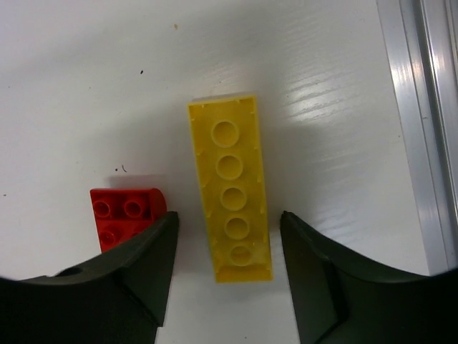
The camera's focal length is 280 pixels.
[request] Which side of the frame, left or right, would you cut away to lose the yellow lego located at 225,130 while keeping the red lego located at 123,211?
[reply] right
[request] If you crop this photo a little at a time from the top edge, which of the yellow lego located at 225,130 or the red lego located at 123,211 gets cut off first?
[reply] the yellow lego
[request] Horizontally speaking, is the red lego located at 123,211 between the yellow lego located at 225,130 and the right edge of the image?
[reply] no
